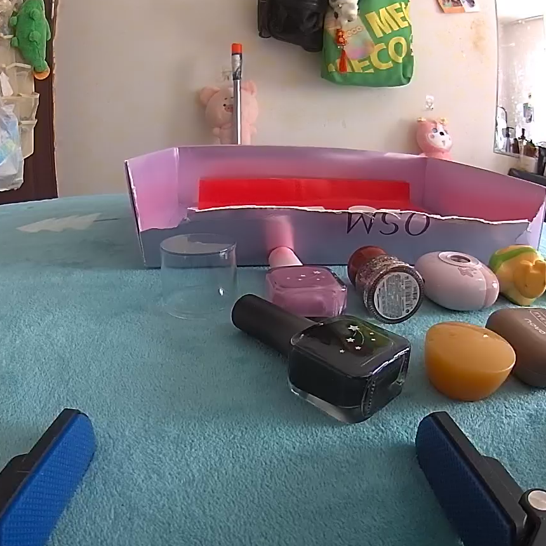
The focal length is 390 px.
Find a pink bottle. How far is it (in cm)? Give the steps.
Position in the image: (303, 289)
Opposite edges: (269, 269), (344, 308)
Size in the image = √((344 − 269)² + (308 − 269)²) = 85 px
True size ≈ 4.0 cm
Depth = focal length × true size / size in the image = 390 × 4.0 / 85 = 18.4 cm
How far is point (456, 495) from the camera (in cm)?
7.7
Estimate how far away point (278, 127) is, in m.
1.275
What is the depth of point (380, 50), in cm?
101.6
